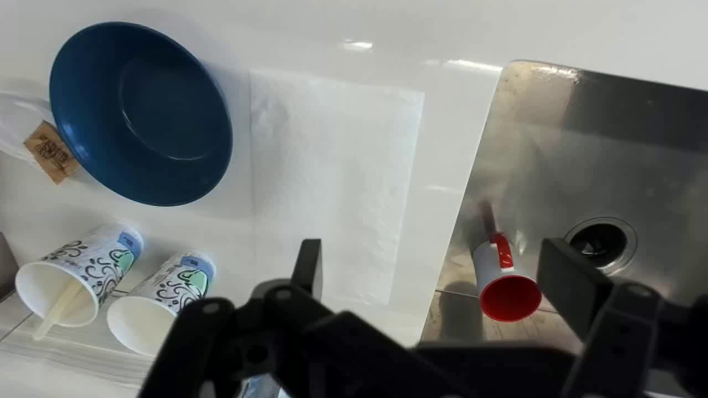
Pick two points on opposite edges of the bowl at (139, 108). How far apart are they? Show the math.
Real span: about 15.7 cm
Edge pixels: (85, 169), (195, 58)
Apparent span = sqrt((195 - 85)^2 + (169 - 58)^2) = 156 px
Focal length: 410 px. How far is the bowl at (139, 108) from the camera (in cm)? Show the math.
Depth = focal length * real span / apparent span = 410 * 15.7 / 156 = 41.3 cm
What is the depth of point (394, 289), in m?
0.523
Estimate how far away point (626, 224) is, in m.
0.658
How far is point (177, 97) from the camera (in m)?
0.435
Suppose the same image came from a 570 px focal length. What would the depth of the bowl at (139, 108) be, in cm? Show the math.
Depth = focal length * real span / apparent span = 570 * 15.7 / 156 = 57.4 cm
